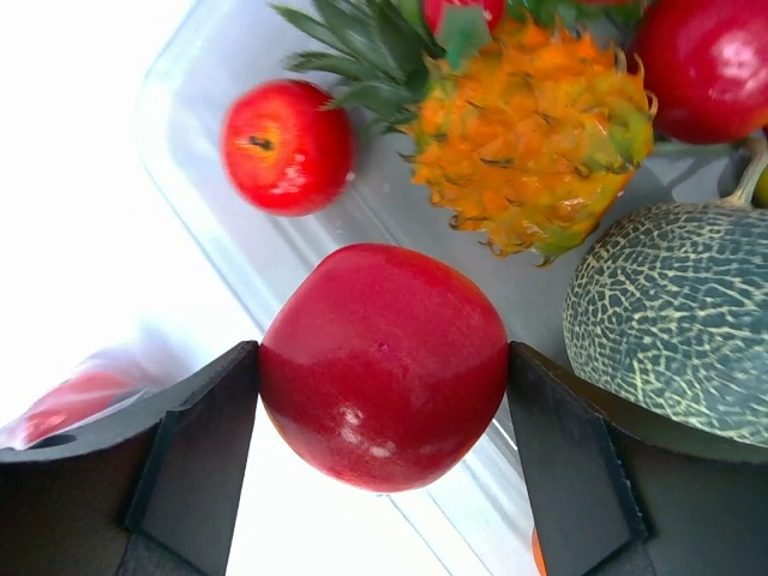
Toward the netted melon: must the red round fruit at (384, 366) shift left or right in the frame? right
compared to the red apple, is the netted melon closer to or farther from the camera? closer
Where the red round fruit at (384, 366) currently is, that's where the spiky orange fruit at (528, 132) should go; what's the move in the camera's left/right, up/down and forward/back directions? left by 5.7 cm, down by 8.2 cm, back by 7.1 cm
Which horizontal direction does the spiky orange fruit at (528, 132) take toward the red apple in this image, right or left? left
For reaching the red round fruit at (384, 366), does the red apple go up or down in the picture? down
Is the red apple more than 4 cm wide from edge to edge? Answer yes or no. yes
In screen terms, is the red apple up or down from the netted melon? up
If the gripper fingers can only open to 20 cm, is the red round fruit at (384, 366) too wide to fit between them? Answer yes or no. no
